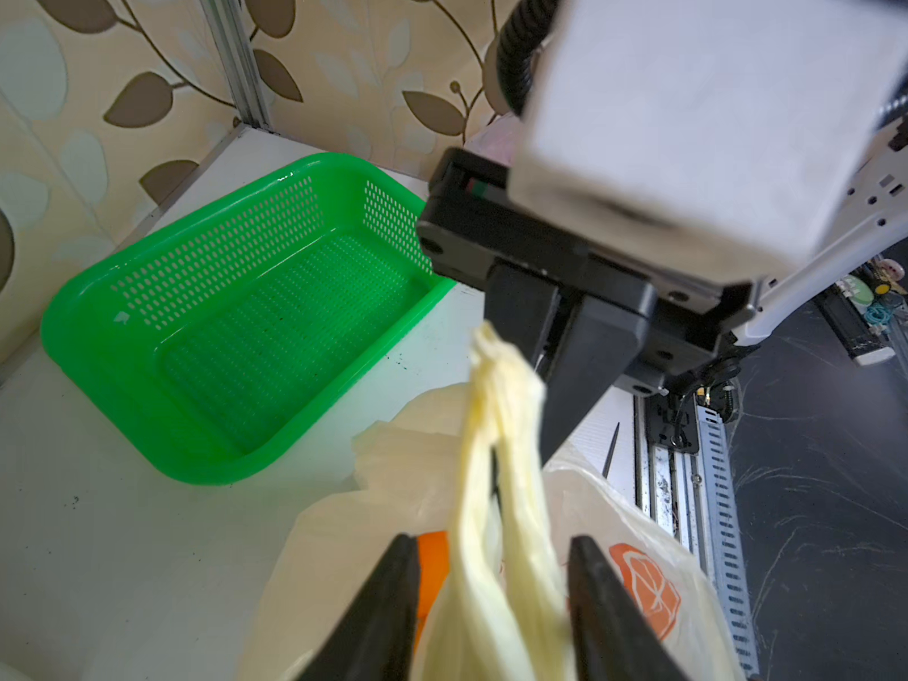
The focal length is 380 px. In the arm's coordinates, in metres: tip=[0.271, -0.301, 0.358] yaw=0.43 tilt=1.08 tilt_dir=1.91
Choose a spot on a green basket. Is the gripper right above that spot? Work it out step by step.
Green basket: pixel (88, 378)
Going straight down, the gripper lands at: (496, 554)
Offset right in the picture ≈ -0.323 m
Offset up in the picture ≈ 0.150 m
Picture right, in the arm's axes = (cos(yaw), sin(yaw)) = (cos(0.43), sin(0.43)) = (0.909, 0.417)
Picture up, in the arm's axes = (-sin(yaw), cos(yaw)) = (-0.417, 0.909)
Move = offset right · picture right + offset up · picture up = -0.323 · (0.909, 0.417) + 0.150 · (-0.417, 0.909) = (-0.356, 0.002) m
New position = tip + move = (0.271, -0.301) + (-0.356, 0.002) = (-0.085, -0.299) m
Length of the move = √((-0.356)² + 0.002²) = 0.356 m
Lined up (within 0.02 m)? 0.356 ≥ 0.02, so no
